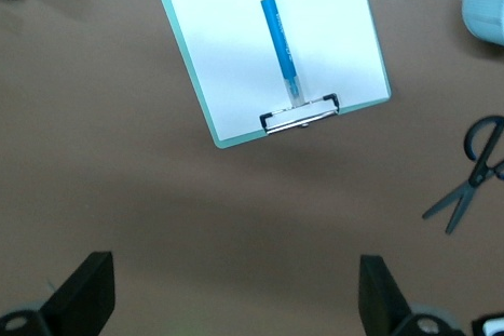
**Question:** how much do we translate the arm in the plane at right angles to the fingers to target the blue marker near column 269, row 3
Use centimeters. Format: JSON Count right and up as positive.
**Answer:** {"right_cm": 1.5, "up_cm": 14.5}

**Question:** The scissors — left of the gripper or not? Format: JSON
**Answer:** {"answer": false}

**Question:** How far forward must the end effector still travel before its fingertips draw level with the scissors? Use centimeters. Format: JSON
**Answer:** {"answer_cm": 33.8}

